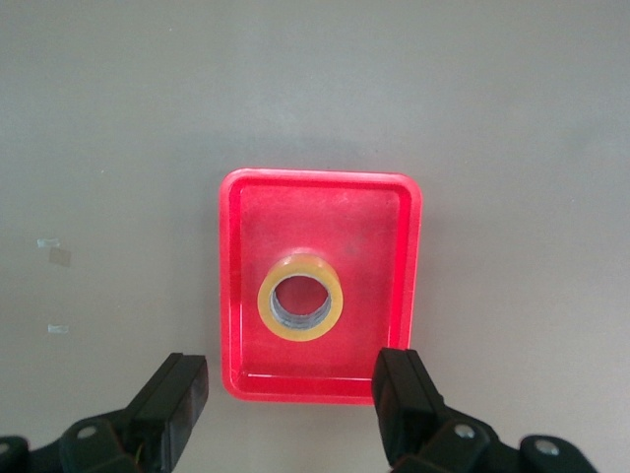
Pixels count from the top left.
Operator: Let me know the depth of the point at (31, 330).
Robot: 56.7 centimeters
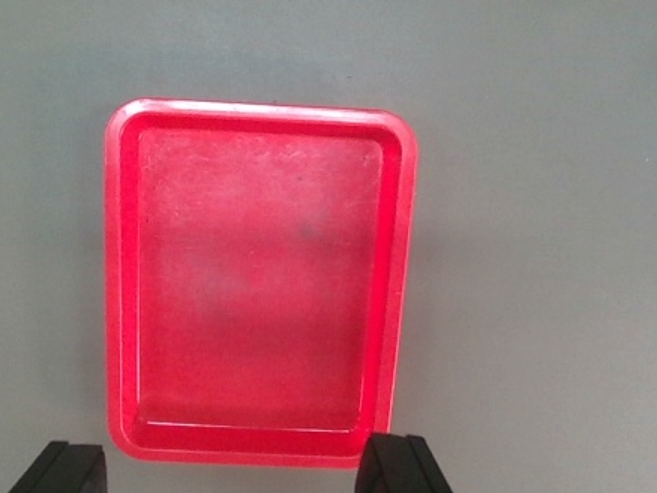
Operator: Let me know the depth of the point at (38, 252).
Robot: 51.8 centimeters
